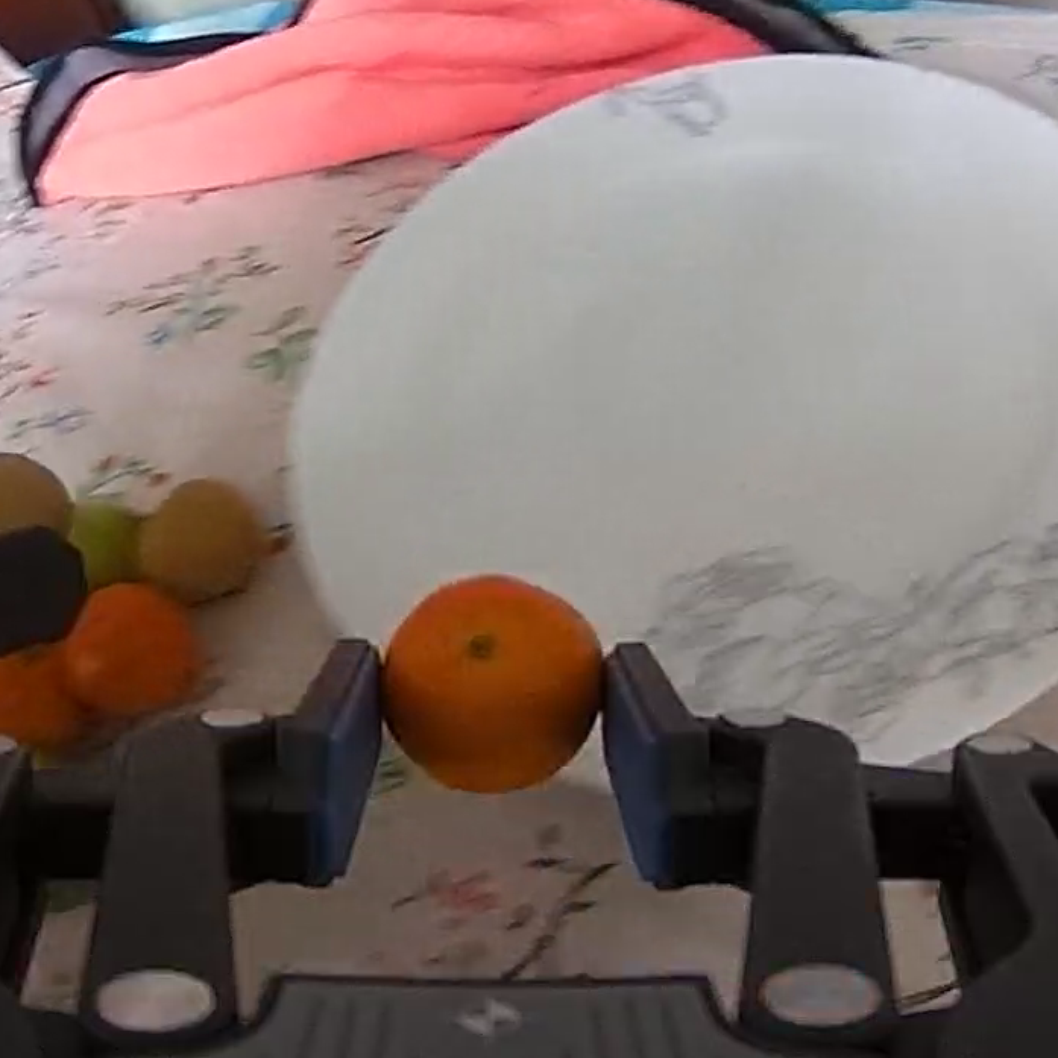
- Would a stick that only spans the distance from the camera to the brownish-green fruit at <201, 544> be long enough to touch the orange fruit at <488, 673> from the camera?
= yes
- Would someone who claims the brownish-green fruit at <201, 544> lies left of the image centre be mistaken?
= no
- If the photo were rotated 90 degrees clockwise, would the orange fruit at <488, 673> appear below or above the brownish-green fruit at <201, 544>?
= below
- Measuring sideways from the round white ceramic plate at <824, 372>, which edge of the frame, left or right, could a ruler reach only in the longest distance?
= left
